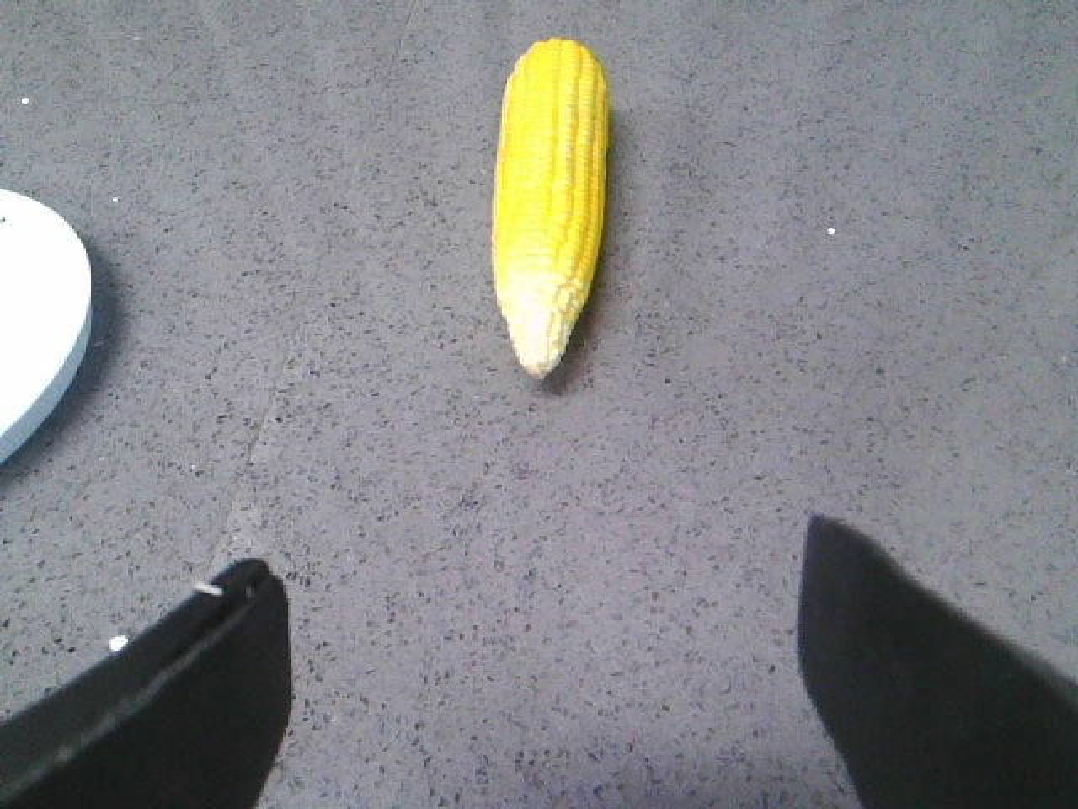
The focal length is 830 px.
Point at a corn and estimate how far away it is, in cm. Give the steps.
Location: (556, 105)
Endpoints: (495, 205), (604, 211)
Size in the image = sqrt((604 - 495)^2 + (211 - 205)^2) = 109 px
Actual size ≈ 4.5 cm
Depth = focal length * actual size / size in the image = 830 * 4.5 / 109 = 34.3 cm
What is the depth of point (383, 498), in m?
0.297
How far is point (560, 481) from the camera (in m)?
0.300
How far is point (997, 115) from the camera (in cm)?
42.8
